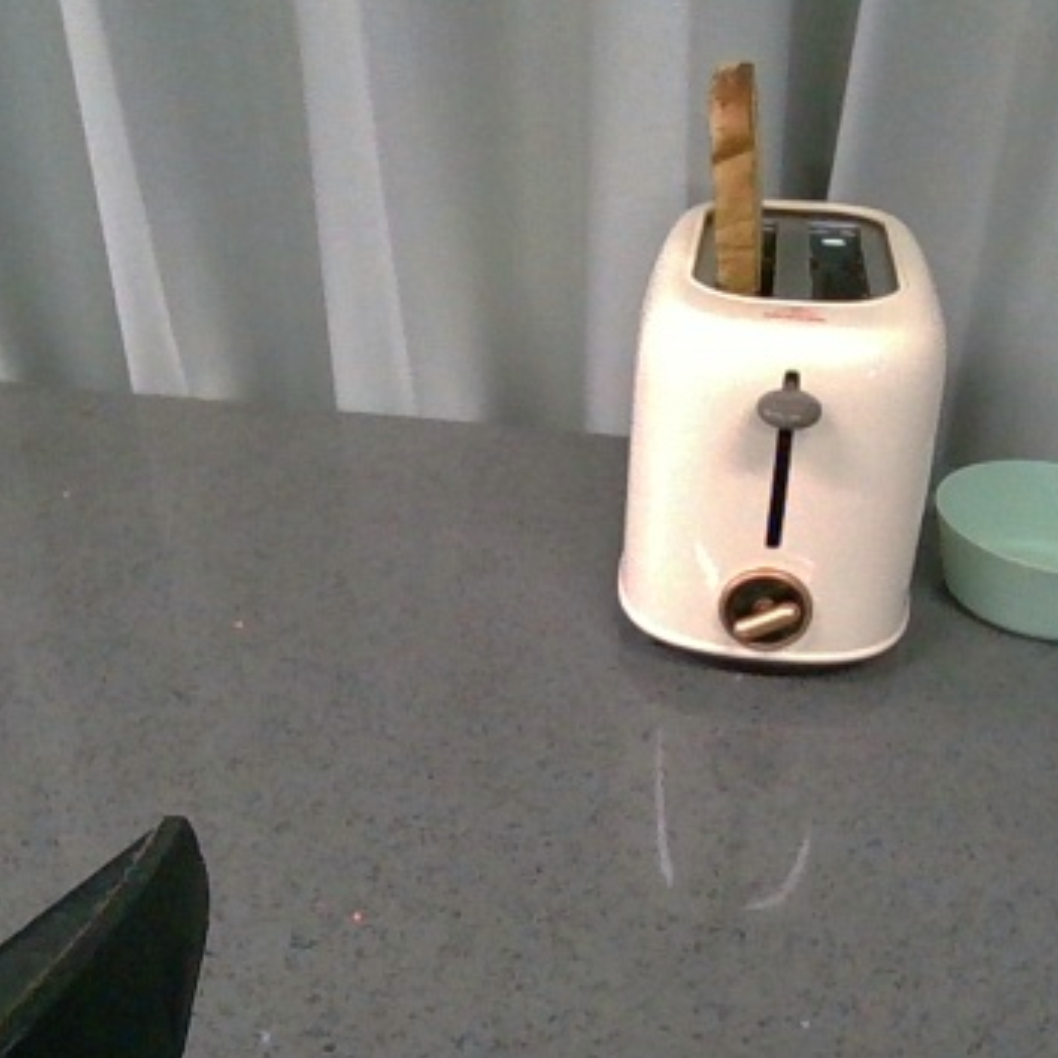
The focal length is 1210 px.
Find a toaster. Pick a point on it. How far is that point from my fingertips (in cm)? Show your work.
Where the fingertips would meet: at (675, 869), depth ≈ 10.2 cm
Toaster: at (789, 398), depth ≈ 45.7 cm
Ahead = object depth − fingertip depth = 45.7 − 10.2 = 35.5 cm
Right of the fingertips ≈ 7.4 cm
Down from the fingertips ≈ -10.3 cm
Straight-line distance = √(ahead² + right² + down²) = √(35.5² + 7.4² + (-10.3)²) = 37.7 cm
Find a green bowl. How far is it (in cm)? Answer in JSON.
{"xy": [1050, 574], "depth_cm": 55.1}
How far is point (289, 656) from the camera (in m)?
0.561
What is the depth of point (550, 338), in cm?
76.1
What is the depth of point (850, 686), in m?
0.546
